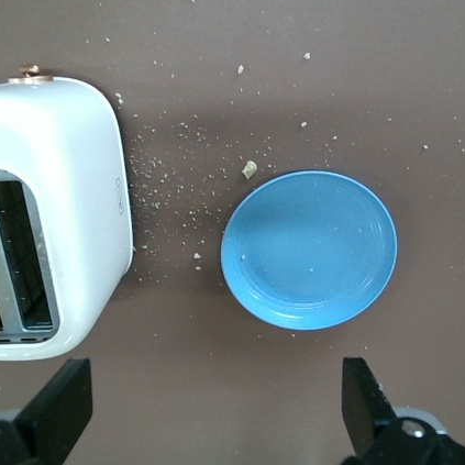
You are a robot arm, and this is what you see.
(1) Counting everything to the gripper's left as seen by the camera, is the toaster one of the things counted?
Solution: yes
(2) Would turning the camera right swing it toward or away from the toaster?
Solution: away from
(3) If this photo were placed immediately to the left of another photo, would the blue plate at x=311, y=244 be closer to the join than to this photo's outer edge?
Solution: yes
